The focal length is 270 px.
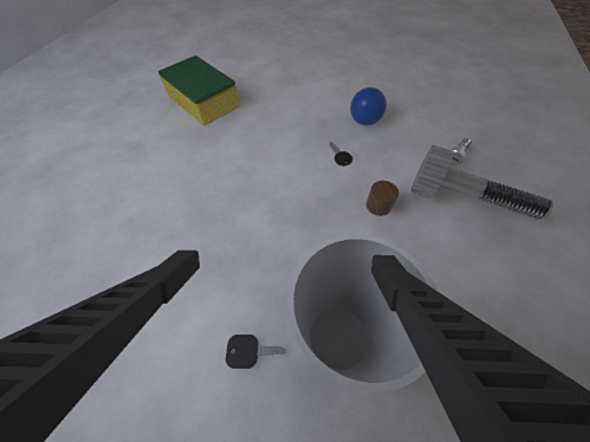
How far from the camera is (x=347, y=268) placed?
0.162m

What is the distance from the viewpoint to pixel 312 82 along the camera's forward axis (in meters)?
0.392

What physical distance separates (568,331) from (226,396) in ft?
0.854

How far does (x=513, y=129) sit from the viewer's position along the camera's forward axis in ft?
1.083

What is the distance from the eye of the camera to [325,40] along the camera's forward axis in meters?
0.460

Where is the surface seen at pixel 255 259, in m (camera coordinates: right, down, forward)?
(-0.035, 0.034, 0.240)

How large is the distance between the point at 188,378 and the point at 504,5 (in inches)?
31.83

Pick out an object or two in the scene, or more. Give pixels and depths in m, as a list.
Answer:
- ball [368, 106]: 0.304 m
- bolt [474, 186]: 0.243 m
- sponge [200, 89]: 0.321 m
- key [247, 351]: 0.197 m
- cylinder [382, 197]: 0.246 m

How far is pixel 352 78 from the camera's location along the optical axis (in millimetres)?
396

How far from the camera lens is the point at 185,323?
21.1 cm

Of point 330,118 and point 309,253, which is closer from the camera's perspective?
point 309,253

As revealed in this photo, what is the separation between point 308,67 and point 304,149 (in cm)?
18.1

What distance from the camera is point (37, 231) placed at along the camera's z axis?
260 millimetres

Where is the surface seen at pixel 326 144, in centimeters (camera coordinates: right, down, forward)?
(3.8, -9.1, 32.0)

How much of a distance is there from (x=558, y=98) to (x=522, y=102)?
0.054 metres

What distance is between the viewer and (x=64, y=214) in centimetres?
27.0

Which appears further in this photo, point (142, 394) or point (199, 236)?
point (199, 236)

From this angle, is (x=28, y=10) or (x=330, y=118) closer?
(x=330, y=118)
